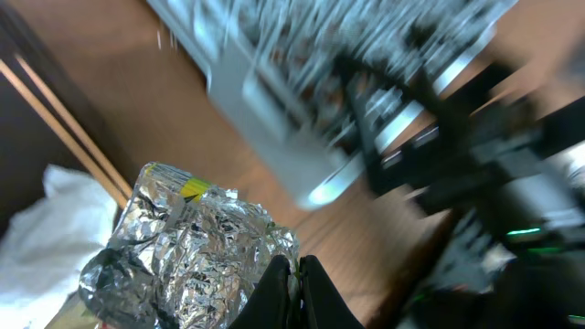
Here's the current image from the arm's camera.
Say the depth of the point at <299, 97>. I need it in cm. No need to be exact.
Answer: 24 centimeters.
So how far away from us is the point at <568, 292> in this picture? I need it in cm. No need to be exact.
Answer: 17 centimeters.
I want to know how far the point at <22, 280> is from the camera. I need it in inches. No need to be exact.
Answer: 8 inches.
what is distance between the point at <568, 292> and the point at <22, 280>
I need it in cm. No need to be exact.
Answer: 34 centimeters.
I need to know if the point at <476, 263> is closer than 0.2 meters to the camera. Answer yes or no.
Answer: No.
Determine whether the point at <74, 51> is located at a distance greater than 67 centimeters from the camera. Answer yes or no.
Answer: No.
